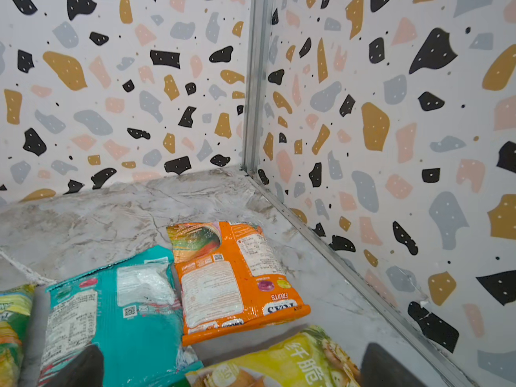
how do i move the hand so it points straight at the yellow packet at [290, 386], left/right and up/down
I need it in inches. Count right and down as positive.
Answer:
(1.5, 3.8)
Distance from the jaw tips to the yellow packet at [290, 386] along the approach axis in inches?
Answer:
2.0
